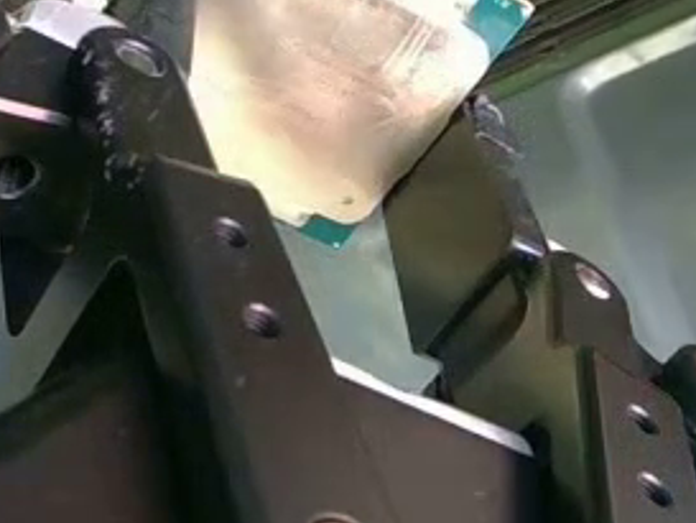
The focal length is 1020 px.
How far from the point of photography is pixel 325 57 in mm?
140

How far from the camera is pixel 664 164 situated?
285 mm

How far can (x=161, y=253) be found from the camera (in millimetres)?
81

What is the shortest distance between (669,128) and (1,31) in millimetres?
232

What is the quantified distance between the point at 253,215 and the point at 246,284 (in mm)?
11

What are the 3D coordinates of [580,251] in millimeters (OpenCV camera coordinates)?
(60, -3, 275)

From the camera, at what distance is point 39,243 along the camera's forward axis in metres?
0.107

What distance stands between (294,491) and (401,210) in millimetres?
91

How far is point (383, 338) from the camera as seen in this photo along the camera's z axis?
0.290 metres

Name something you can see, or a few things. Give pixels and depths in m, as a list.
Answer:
- cpu (332, 67): 0.141 m

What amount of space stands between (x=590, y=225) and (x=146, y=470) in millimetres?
225

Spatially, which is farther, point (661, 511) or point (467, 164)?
point (467, 164)

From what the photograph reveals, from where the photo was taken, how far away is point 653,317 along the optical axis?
0.826ft

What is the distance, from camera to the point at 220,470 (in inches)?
2.64

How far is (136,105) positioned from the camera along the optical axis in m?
0.101

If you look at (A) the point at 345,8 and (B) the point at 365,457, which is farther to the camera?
(A) the point at 345,8

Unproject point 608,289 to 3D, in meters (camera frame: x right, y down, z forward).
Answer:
(0.031, 0.003, 0.125)
